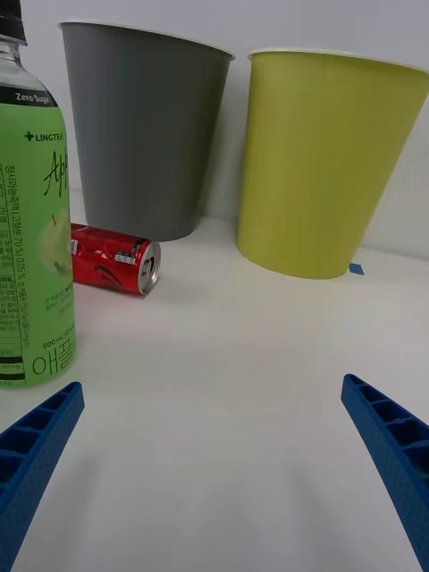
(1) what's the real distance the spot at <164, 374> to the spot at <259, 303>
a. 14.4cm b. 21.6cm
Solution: a
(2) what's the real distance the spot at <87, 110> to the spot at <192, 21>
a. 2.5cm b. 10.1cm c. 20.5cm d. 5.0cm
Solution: c
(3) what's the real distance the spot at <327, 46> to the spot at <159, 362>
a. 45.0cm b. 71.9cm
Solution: a
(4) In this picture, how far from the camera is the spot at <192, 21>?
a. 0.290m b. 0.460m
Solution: b
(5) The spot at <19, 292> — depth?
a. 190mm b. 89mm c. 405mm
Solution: a
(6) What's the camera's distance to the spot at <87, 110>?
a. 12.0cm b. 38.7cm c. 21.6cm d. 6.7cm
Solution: b
